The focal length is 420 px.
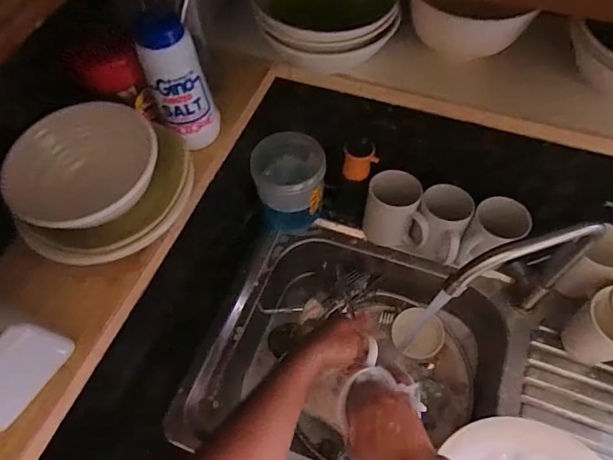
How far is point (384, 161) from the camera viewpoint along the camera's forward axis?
66.5cm

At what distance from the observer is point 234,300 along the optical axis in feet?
2.167

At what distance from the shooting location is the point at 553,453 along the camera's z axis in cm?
50.4

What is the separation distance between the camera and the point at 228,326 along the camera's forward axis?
640 millimetres

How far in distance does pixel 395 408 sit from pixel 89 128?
15.56 inches

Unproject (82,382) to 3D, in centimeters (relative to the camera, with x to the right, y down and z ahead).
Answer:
(-14.7, 10.0, 26.6)

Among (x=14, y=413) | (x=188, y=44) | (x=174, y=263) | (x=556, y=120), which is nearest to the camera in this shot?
(x=14, y=413)

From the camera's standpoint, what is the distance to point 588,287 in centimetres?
58.9

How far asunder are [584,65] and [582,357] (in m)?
0.425

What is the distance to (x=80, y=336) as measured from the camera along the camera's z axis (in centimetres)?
27.1

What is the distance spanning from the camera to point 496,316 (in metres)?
0.648

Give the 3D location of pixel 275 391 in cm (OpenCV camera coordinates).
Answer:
(-3.2, 16.6, 41.9)

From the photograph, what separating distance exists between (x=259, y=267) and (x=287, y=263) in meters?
0.101

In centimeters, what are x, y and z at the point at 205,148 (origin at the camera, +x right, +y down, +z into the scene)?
(-8.4, -6.6, 34.8)

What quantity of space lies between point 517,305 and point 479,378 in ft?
0.451

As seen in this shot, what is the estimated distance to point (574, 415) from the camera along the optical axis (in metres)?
0.566

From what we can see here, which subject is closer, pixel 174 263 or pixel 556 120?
pixel 556 120

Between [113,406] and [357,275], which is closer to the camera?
[113,406]

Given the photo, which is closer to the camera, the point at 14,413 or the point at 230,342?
the point at 14,413

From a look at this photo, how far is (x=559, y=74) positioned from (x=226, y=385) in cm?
55.2

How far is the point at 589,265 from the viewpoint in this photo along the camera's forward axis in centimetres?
58.2

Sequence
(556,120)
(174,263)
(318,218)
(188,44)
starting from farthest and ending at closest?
(318,218) > (174,263) > (556,120) > (188,44)

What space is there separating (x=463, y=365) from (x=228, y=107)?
550 millimetres
